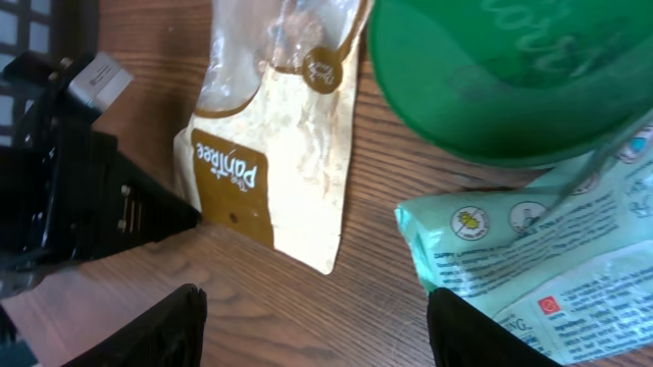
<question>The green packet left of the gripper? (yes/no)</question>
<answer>No</answer>
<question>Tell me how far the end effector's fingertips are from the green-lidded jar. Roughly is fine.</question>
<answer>Distance is 7 centimeters.</answer>
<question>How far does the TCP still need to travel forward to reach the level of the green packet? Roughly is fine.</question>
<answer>The green packet: 2 centimeters.</answer>
